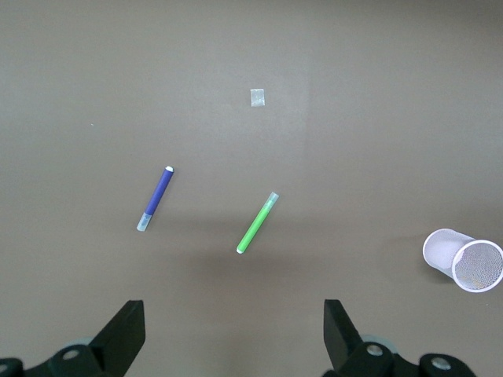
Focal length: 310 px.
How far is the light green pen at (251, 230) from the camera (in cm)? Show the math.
Physical size ≈ 13.3 cm
Edge pixels: (238, 252), (276, 193)
Size in the image = sqrt((276 - 238)^2 + (252 - 193)^2) = 70 px
Depth = focal length * physical size / size in the image = 310 * 13.3 / 70 = 58.9 cm
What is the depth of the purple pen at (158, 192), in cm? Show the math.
Physical size ≈ 13.6 cm
Edge pixels: (140, 230), (171, 166)
Size in the image = sqrt((171 - 140)^2 + (230 - 166)^2) = 71 px
Depth = focal length * physical size / size in the image = 310 * 13.6 / 71 = 59.4 cm
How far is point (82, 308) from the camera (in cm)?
59.7
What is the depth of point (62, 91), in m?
0.541
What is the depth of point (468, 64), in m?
0.545
